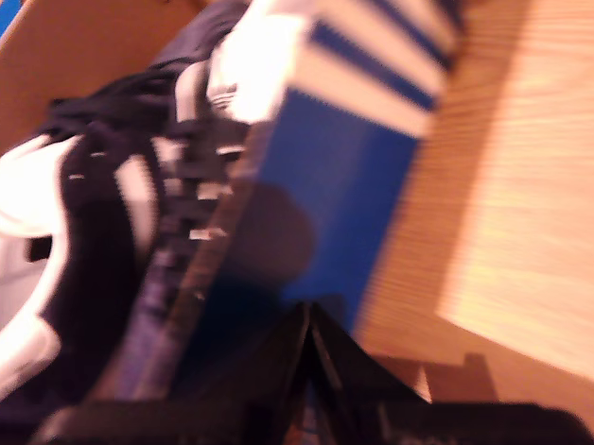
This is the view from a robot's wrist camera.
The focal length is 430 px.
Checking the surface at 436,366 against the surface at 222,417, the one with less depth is the surface at 222,417.
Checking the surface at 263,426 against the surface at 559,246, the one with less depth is the surface at 263,426.
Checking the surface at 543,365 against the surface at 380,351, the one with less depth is the surface at 543,365.
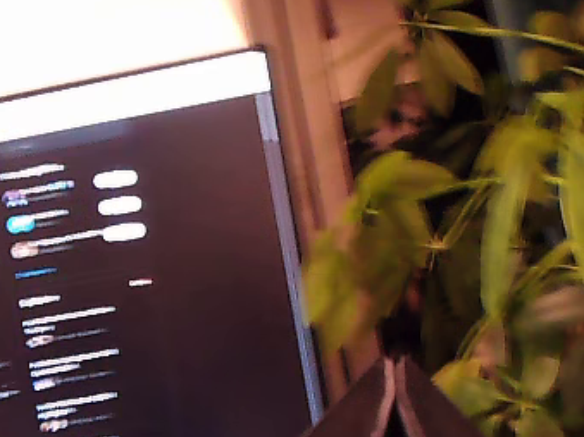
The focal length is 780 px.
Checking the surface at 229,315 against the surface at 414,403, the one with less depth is the surface at 414,403.
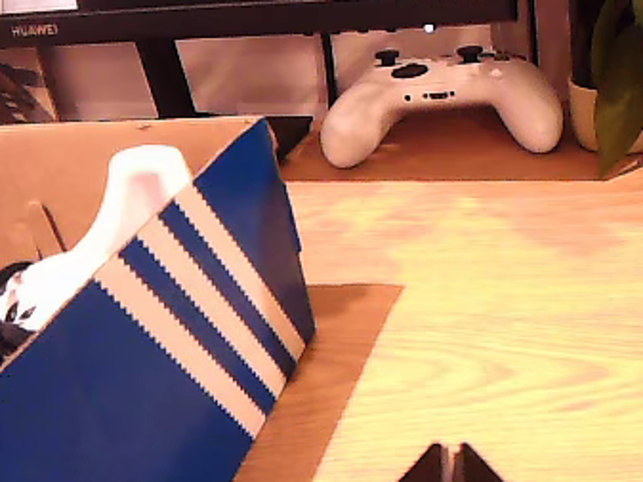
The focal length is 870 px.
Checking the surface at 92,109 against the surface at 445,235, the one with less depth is the surface at 445,235.
